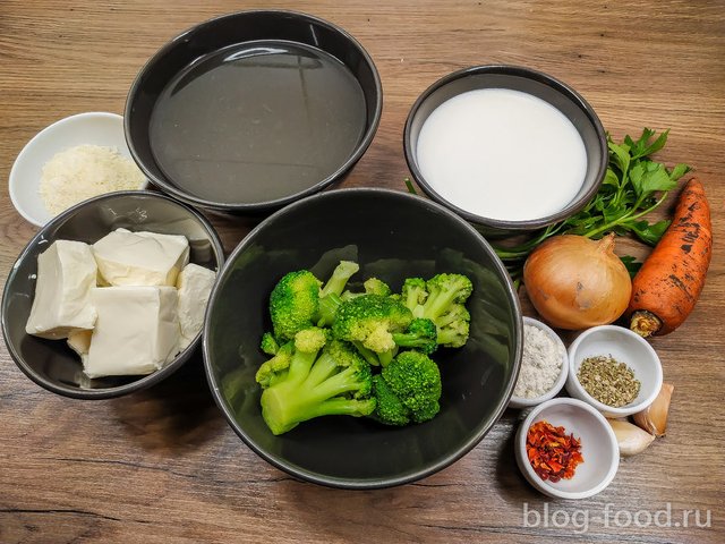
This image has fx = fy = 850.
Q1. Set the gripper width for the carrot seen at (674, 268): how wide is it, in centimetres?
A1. Approximately 4.3 cm.

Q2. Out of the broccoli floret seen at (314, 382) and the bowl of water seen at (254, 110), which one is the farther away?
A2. My answer is the bowl of water.

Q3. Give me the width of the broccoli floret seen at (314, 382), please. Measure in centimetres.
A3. 5.3 cm wide.

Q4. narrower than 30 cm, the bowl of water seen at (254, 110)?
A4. Yes.

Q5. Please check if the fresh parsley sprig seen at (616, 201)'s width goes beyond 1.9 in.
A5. Yes.

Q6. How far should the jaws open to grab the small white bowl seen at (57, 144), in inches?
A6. Roughly 4.1 in.

